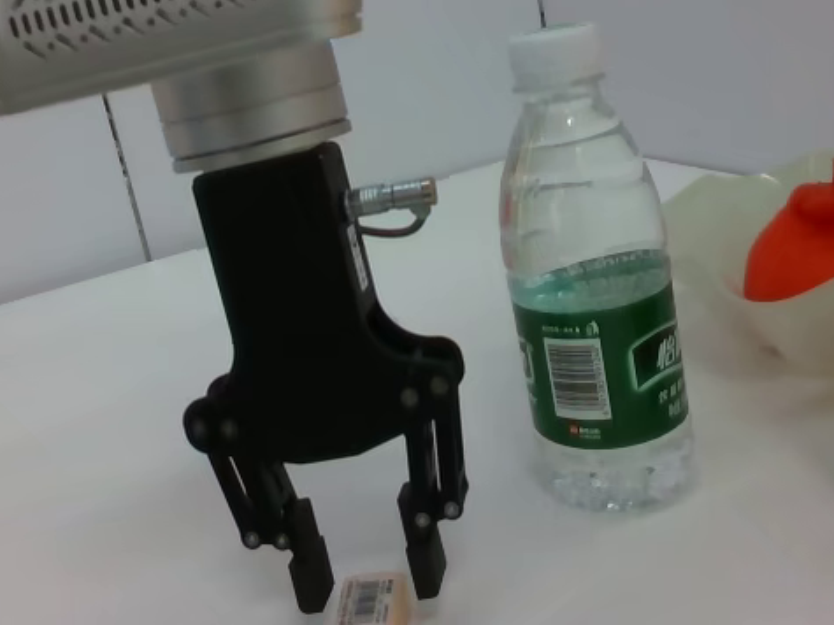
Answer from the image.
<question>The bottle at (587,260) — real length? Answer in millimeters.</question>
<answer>approx. 175 millimeters</answer>
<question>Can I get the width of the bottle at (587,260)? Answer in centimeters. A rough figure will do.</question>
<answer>approx. 6 centimeters</answer>
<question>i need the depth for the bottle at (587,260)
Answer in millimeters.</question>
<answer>approx. 371 millimeters</answer>
